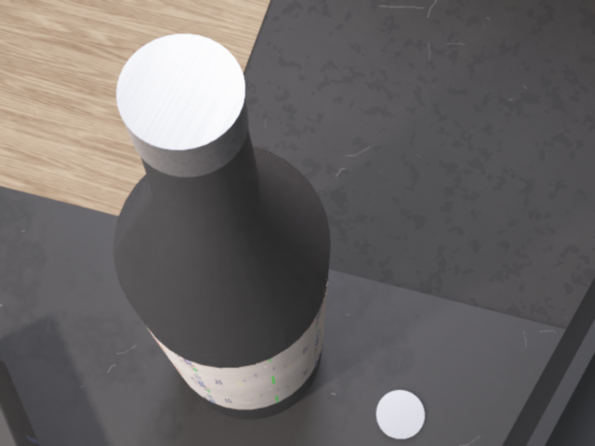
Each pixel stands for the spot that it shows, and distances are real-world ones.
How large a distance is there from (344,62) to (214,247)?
1.008 ft

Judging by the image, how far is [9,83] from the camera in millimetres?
1447

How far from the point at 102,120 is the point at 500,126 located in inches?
38.41

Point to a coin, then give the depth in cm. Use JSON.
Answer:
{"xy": [400, 414], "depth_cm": 49.0}

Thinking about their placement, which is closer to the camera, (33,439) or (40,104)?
(33,439)

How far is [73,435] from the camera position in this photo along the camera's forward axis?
19.29 inches

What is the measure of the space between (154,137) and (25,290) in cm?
32.7

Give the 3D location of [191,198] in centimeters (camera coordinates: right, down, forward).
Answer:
(-2.8, -0.6, 24.6)

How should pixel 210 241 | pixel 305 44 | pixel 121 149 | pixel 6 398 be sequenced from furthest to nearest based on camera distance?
1. pixel 121 149
2. pixel 305 44
3. pixel 6 398
4. pixel 210 241

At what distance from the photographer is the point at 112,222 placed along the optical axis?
1.733 feet

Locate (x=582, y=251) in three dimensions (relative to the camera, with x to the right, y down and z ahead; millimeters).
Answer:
(158, 16, 522)

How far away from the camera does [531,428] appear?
427mm

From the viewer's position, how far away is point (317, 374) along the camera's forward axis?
1.638ft

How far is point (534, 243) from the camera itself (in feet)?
1.72

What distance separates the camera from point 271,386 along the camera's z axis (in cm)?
40.5

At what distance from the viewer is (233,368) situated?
1.148 ft

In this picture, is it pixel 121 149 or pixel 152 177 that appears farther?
pixel 121 149

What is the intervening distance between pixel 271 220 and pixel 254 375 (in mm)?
104
